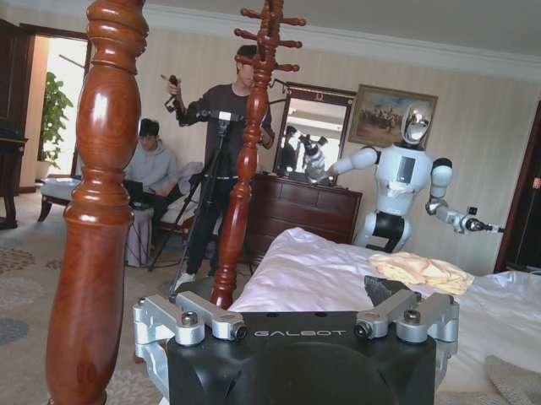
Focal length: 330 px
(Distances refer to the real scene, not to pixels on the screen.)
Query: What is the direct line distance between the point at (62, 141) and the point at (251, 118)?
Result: 4.99 m
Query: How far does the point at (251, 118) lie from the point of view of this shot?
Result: 1.31 m
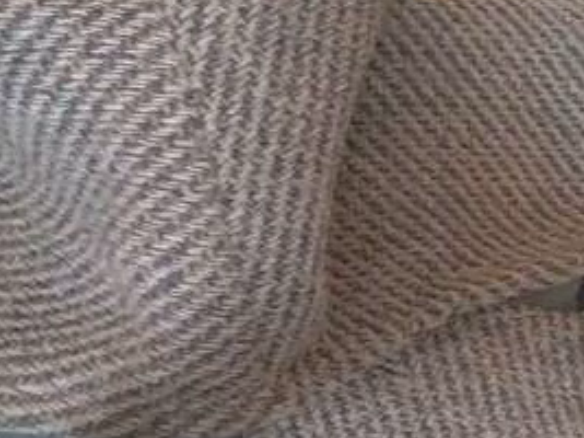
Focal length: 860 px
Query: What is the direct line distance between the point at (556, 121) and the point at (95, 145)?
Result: 0.14 m
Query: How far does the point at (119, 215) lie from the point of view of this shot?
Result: 0.20 m
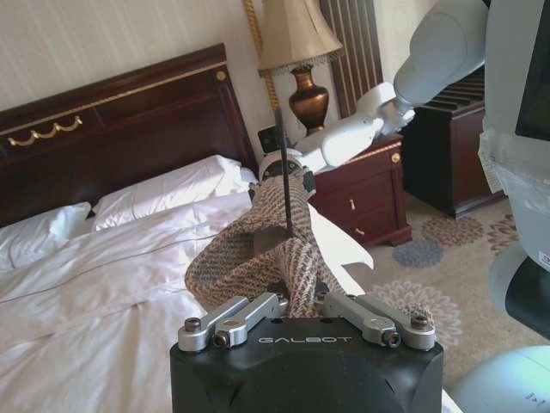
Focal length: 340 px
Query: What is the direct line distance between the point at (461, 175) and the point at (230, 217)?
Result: 1.31 m
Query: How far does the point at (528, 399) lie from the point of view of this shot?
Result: 0.83 m
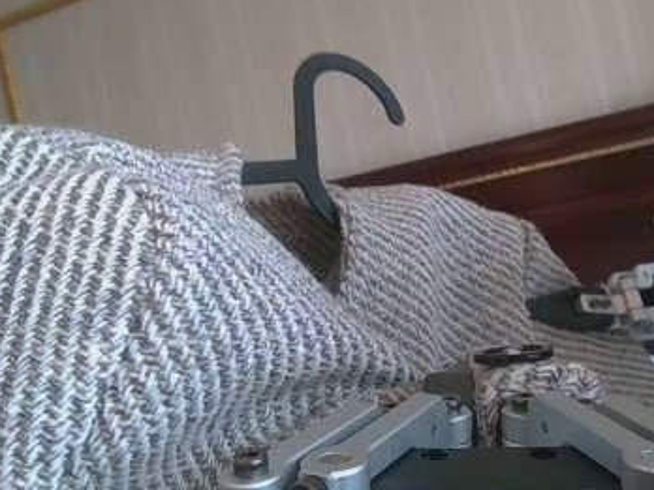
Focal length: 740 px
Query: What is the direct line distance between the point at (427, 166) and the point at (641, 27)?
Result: 0.66 m
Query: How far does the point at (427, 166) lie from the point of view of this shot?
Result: 2.00 m
